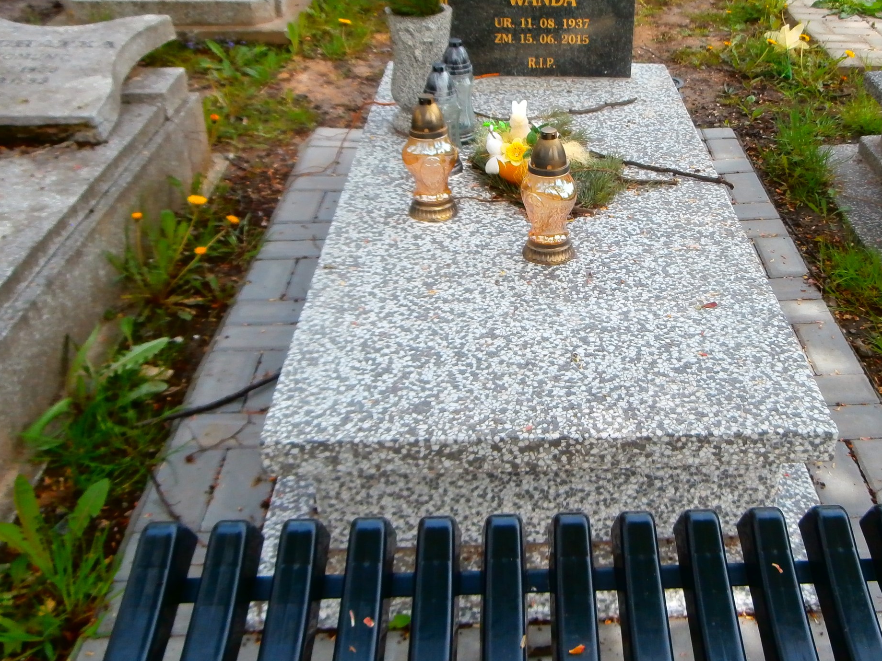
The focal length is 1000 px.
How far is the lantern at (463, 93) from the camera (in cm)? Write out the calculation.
Opposite edges: (452, 38), (471, 140)
Physical size ≈ 24.2 cm
Size in the image = √((471 − 452)² + (140 − 38)²) = 104 px
Depth = focal length × physical size / size in the image = 1000 × 24.2 / 104 = 232.7 cm
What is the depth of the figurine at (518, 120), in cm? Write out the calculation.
Opposite edges: (519, 101), (520, 141)
Physical size ≈ 8.9 cm
Size in the image = √((520 − 519)² + (141 − 101)²) = 40 px
Depth = focal length × physical size / size in the image = 1000 × 8.9 / 40 = 222.5 cm
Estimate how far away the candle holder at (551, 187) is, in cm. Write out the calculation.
Opposite edges: (548, 126), (548, 265)
Physical size ≈ 25.8 cm
Size in the image = 265 − 126 = 139 px
Depth = focal length × physical size / size in the image = 1000 × 25.8 / 139 = 185.6 cm
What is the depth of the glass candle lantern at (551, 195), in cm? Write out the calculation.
Opposite edges: (546, 127), (551, 265)
Physical size ≈ 25.7 cm
Size in the image = √((551 − 546)² + (265 − 127)²) = 138 px
Depth = focal length × physical size / size in the image = 1000 × 25.7 / 138 = 186.2 cm
